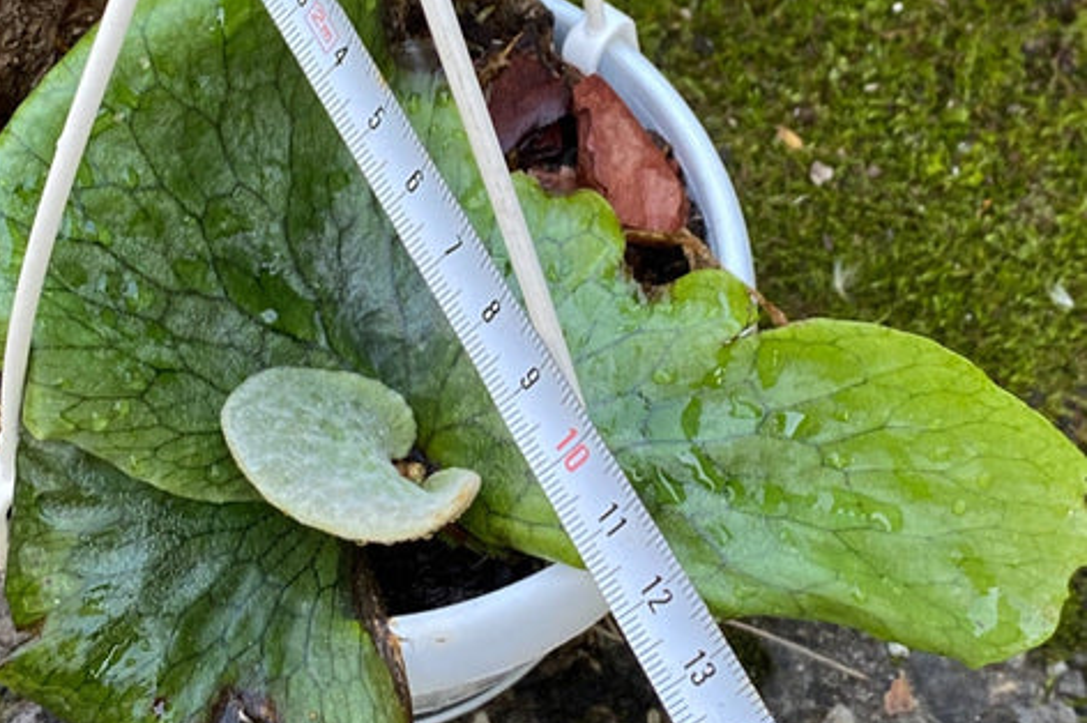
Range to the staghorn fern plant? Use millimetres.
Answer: 306 mm
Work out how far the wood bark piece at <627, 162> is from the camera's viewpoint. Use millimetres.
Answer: 334 mm
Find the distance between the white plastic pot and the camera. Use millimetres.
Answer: 295 mm
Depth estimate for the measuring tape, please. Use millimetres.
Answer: 274 mm
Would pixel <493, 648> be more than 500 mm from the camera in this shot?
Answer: no
